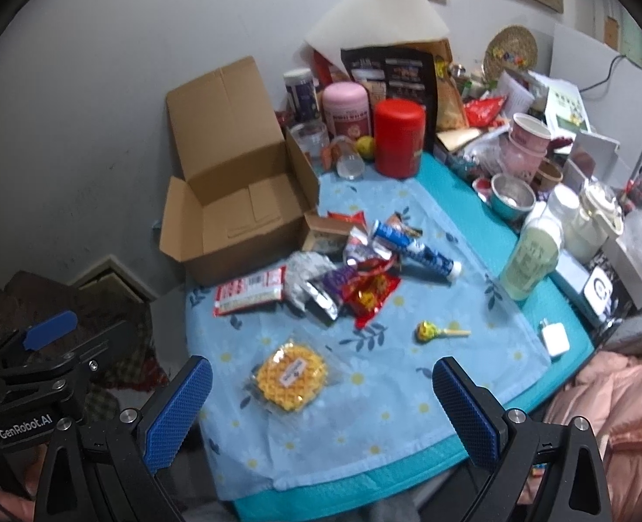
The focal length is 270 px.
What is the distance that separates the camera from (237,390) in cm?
32.7

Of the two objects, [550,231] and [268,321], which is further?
[268,321]

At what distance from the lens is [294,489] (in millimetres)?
236

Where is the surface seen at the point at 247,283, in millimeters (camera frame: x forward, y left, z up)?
(409, 116, -34)

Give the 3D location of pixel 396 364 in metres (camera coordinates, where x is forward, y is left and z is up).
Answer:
(0.318, -0.097, -0.132)

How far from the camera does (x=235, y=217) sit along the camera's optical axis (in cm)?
53.2

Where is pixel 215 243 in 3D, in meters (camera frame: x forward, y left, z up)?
(0.499, 0.208, 0.036)

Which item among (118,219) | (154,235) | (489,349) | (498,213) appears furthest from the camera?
(154,235)

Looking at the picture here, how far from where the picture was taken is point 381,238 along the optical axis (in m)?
0.358

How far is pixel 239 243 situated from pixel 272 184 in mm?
234

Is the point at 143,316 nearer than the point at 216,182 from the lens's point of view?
No

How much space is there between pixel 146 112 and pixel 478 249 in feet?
2.571

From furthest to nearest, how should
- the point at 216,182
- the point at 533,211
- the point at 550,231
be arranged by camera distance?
the point at 216,182, the point at 533,211, the point at 550,231

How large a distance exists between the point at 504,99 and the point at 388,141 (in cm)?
33.9

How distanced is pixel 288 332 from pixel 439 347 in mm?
212

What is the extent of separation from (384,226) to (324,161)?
0.854 feet

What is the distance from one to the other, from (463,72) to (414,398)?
85.6 centimetres

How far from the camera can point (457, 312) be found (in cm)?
34.1

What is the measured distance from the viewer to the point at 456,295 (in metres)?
0.357

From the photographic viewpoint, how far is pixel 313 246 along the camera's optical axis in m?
0.389

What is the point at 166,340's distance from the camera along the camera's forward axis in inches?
28.28

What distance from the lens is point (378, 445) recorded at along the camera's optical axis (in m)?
0.257
